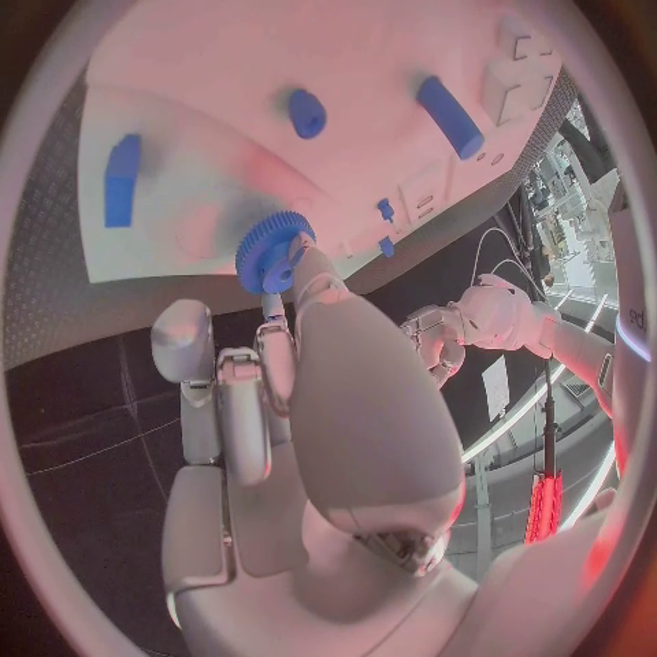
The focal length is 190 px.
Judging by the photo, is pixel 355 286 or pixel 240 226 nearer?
pixel 240 226

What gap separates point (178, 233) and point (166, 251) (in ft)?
0.06

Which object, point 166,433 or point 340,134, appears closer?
point 340,134

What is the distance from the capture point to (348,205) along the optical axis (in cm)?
16.1

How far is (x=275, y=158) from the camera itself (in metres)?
0.09

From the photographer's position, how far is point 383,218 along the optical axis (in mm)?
181

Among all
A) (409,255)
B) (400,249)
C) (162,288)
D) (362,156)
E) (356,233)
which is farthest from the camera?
(409,255)

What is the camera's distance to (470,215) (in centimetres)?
33.8

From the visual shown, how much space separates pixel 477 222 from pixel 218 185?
663 millimetres

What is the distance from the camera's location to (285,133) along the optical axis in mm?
66

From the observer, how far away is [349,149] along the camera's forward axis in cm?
9.2

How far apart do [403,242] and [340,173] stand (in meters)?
0.28

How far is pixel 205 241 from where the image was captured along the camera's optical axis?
0.372 ft

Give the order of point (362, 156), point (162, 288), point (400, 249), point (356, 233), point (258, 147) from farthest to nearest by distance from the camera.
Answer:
point (400, 249)
point (356, 233)
point (162, 288)
point (362, 156)
point (258, 147)

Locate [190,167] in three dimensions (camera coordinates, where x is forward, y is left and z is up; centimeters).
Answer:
(6.3, 6.5, 6.2)

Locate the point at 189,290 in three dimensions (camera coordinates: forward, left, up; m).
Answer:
(0.153, 0.133, 0.029)

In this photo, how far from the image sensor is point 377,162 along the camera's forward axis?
0.11 m

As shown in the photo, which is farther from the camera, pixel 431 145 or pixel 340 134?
pixel 431 145

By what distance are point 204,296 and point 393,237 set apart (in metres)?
0.29

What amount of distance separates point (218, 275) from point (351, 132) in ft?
0.50

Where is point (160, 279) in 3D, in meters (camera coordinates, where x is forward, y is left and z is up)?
(0.116, 0.136, 0.032)

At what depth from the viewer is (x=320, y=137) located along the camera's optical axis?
0.251 feet

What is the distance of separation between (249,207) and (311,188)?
4.5 centimetres
